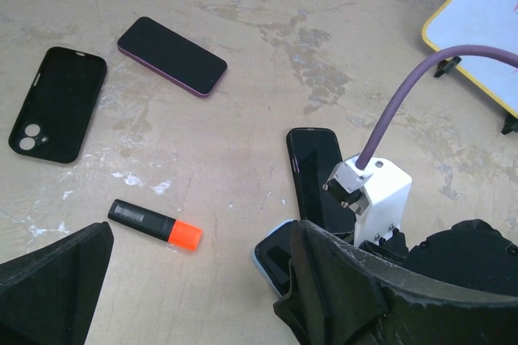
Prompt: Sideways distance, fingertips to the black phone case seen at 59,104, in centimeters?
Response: The side offset from the fingertips to the black phone case seen at 59,104 works out to 18.5 centimeters to the left.

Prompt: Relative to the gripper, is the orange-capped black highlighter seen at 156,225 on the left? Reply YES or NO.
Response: YES.

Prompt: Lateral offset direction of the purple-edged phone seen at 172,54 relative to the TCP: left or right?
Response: Measured against the claw, the purple-edged phone seen at 172,54 lies left.

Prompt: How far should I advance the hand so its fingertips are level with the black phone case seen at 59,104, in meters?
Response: In the gripper's forward direction, the gap from the tips to the black phone case seen at 59,104 measures 0.233 meters.

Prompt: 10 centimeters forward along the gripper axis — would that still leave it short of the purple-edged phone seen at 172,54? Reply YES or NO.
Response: YES.

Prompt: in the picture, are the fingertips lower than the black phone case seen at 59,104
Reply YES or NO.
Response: YES.

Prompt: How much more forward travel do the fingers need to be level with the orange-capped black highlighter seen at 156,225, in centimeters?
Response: The forward distance from the fingertips along the gripper's pointing direction to the orange-capped black highlighter seen at 156,225 is 10.9 centimeters.

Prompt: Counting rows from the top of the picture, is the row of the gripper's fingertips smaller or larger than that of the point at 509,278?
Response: The row number is smaller for the gripper's fingertips.

